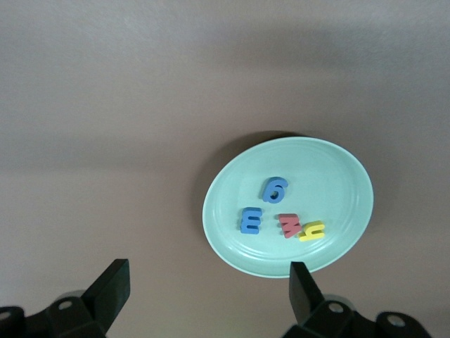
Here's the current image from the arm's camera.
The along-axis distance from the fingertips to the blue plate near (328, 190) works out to 7 inches.
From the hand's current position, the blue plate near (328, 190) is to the right.
